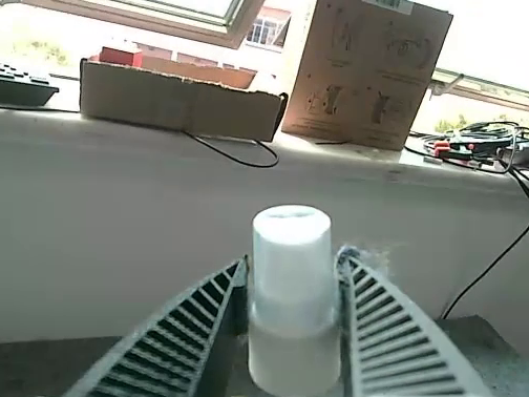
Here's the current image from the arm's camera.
### How wide is the cardboard box at (x=121, y=93), so I know how far to open the claw? A rough figure will do.
49 millimetres

### From the image, estimate how long the cardboard box at (x=121, y=93) really is. A rough figure will do.
178 millimetres

